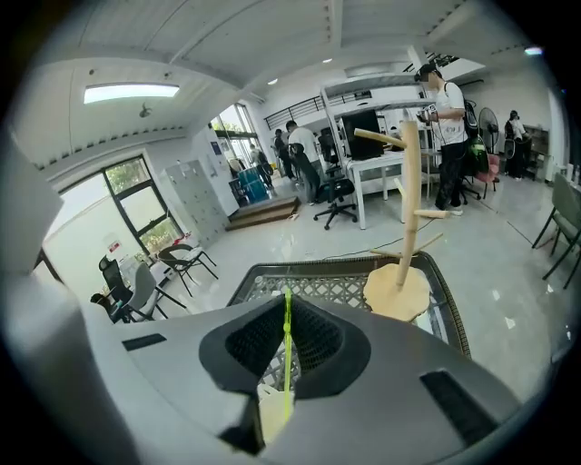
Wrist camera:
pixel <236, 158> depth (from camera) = 4.3 m
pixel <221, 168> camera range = 3.6 m
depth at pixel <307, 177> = 1.7 m
